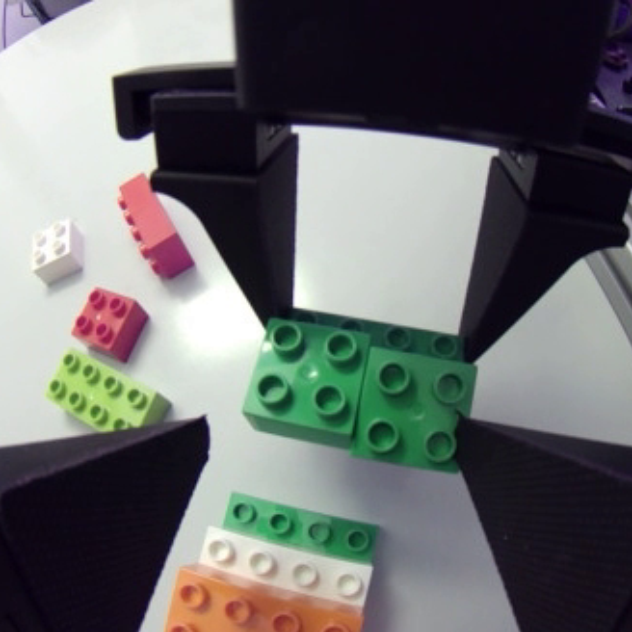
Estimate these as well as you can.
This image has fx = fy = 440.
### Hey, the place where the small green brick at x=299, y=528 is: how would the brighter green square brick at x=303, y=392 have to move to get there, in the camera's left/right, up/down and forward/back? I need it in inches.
Left 0.2 inches, then down 2.5 inches, then forward 1.6 inches

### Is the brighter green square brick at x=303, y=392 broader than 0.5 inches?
Yes

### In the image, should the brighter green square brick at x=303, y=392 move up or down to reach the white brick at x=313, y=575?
Down

